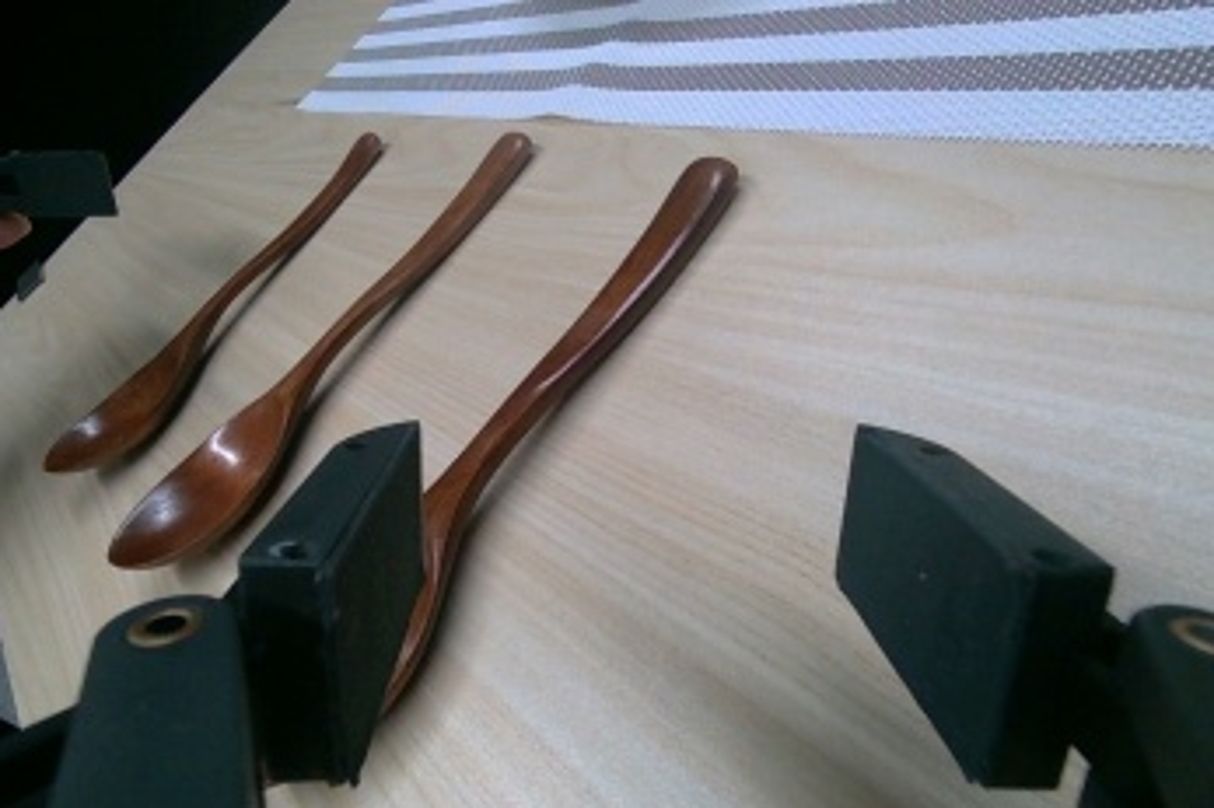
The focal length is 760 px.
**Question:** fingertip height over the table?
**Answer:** 4.0 centimeters

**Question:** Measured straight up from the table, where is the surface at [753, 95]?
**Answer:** 0.0 centimeters

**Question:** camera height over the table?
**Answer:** 12.5 centimeters

